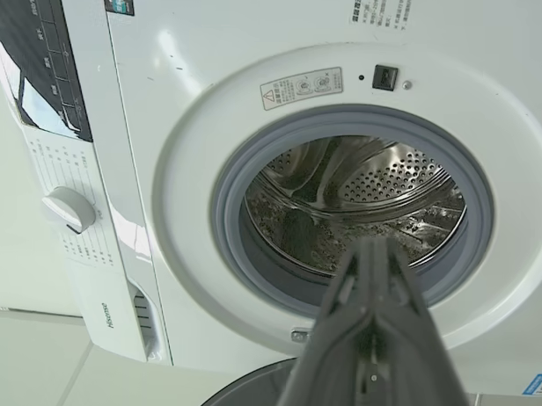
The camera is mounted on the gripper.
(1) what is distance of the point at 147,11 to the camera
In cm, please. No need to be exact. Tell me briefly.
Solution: Its depth is about 39 cm.
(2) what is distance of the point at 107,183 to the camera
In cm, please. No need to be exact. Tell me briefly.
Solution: Its depth is about 52 cm.
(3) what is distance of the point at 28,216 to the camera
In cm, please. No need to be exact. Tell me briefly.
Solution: Its depth is about 135 cm.
